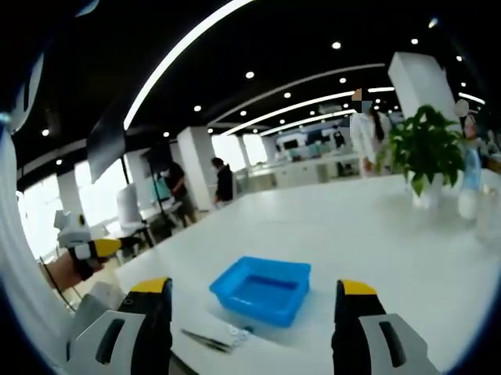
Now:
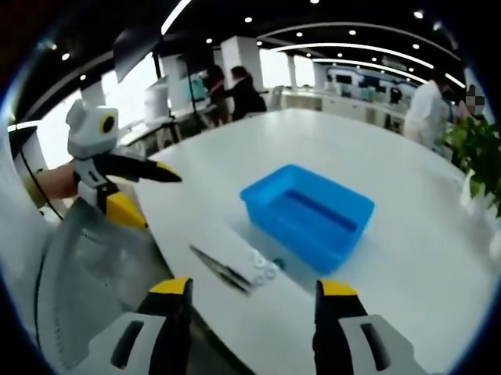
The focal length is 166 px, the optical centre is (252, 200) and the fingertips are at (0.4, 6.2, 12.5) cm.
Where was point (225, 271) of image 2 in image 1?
[209, 341]
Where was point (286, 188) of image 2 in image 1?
[245, 275]
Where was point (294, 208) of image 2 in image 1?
[254, 288]
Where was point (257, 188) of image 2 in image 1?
[222, 281]
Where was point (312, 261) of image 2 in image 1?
[274, 321]
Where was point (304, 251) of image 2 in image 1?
[263, 316]
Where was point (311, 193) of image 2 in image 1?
[265, 273]
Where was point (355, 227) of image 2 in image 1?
[298, 286]
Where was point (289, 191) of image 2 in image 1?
[248, 276]
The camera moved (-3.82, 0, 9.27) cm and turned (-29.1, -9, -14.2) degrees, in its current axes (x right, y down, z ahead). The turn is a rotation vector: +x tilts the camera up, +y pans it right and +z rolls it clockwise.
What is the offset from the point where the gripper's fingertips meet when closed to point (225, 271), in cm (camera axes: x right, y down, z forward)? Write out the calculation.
Same point in image 1: (209, 341)
Lens distortion: too large to triangulate
Depth by eye ≈ 20.4 cm
Right of the camera ≈ -3.6 cm
Down from the camera ≈ 9.4 cm
Offset = (right, down, depth) - fingertips = (-3.6, 9.4, 20.4) - (0.4, 6.2, 12.5) = (-4.0, 3.2, 7.9) cm
Between the fingers? no
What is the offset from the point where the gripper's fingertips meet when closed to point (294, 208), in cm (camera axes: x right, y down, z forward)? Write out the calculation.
Same point in image 1: (254, 288)
Lens distortion: too large to triangulate
Depth by eye ≈ 27.9 cm
Right of the camera ≈ 7.3 cm
Down from the camera ≈ 1.4 cm
Offset = (right, down, depth) - fingertips = (7.3, 1.4, 27.9) - (0.4, 6.2, 12.5) = (6.9, -4.8, 15.4) cm
Between the fingers? no
